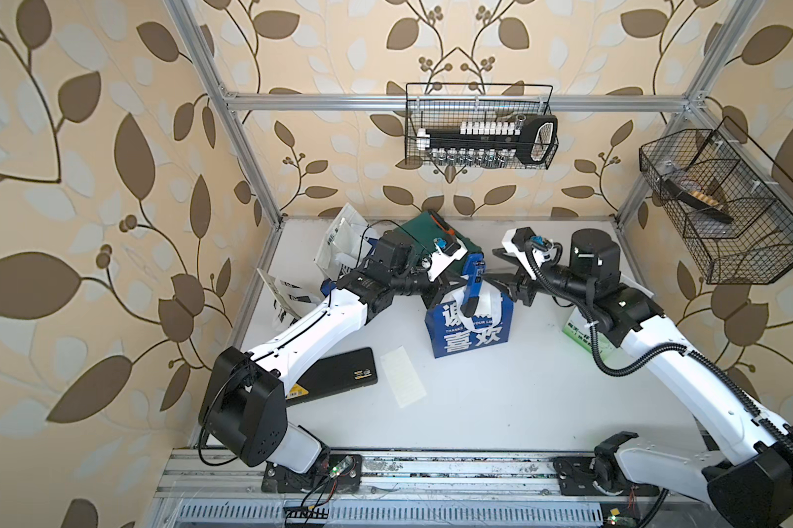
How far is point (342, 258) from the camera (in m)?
0.857
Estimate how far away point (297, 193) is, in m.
1.197
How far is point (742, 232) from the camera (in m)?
0.750
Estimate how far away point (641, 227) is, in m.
1.189
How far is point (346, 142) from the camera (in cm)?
104.2
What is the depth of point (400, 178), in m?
1.134
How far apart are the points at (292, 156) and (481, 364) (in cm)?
80.0
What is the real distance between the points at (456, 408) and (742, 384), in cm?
62.6
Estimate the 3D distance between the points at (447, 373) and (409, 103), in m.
0.681
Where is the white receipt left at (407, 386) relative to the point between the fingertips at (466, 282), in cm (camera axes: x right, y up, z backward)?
-13.0, -26.1, -10.9
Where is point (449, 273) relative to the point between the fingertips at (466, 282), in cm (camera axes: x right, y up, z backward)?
-3.8, 2.1, 3.7
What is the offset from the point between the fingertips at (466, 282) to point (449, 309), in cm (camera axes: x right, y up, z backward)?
-3.3, -6.6, -6.0
